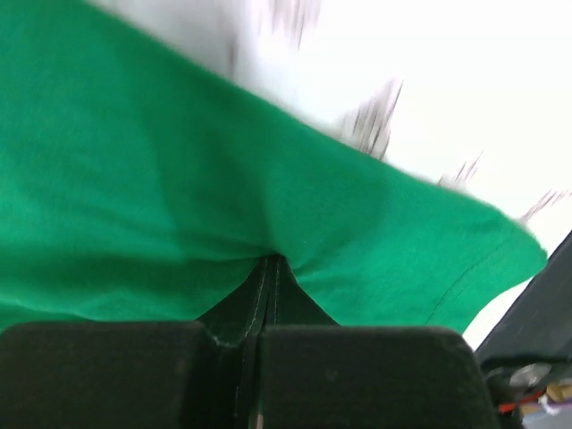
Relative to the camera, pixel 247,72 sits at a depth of 98 millimeters.
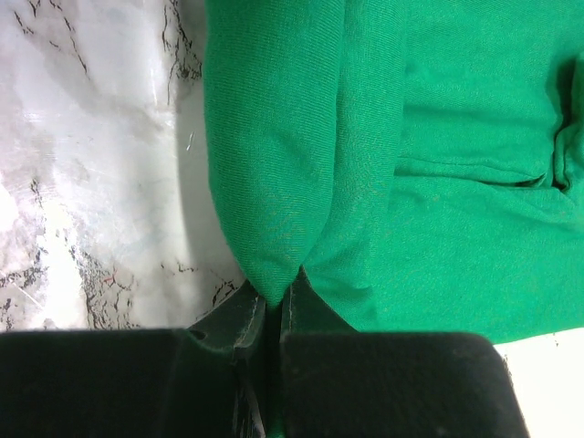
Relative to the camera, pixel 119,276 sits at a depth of 136 millimeters.
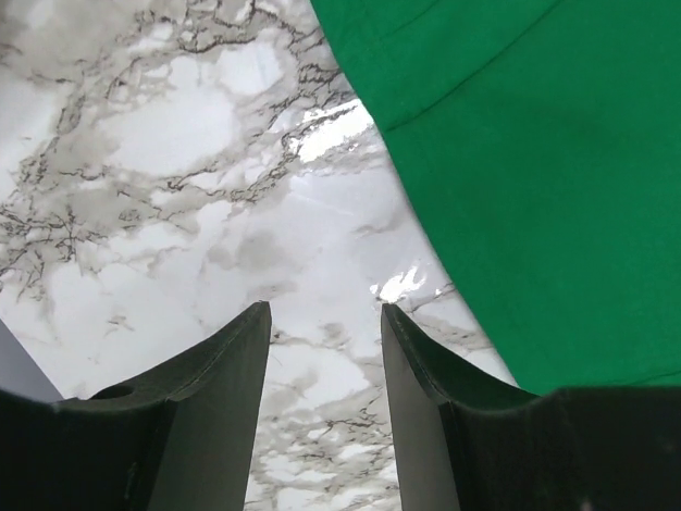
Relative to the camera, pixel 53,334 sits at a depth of 285 millimeters.
